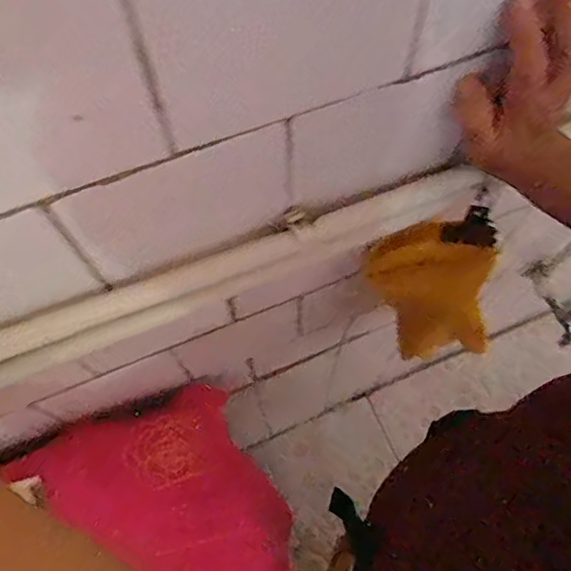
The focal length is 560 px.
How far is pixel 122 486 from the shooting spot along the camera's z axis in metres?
0.619

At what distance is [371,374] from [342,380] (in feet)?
0.256

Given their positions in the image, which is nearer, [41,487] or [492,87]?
[492,87]

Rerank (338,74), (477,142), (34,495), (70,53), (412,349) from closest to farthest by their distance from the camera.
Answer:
1. (70,53)
2. (338,74)
3. (477,142)
4. (34,495)
5. (412,349)

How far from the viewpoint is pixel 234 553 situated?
614mm

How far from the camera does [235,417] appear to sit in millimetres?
1476

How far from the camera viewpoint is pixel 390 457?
1.454 metres

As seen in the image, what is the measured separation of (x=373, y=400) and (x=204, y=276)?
43.84 inches

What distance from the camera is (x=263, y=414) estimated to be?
149.2cm

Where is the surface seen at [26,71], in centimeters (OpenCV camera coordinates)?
(-11.3, -9.4, 24.5)

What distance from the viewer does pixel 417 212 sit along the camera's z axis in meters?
0.482

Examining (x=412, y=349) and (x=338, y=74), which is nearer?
(x=338, y=74)

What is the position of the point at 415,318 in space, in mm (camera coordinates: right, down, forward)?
(153, 39, 660)

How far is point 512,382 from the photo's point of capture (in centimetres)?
152.3

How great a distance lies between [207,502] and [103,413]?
159mm

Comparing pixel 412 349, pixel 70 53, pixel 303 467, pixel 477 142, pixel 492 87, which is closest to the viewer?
pixel 70 53

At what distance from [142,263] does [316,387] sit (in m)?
1.110

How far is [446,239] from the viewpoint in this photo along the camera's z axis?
20.60 inches

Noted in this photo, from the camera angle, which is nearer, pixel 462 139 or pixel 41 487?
pixel 462 139

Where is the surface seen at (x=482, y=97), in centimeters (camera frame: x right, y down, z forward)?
(13.2, -12.7, 37.7)

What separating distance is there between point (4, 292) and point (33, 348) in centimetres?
4.6

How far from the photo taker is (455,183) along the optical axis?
0.456 meters

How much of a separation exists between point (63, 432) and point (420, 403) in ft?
3.319
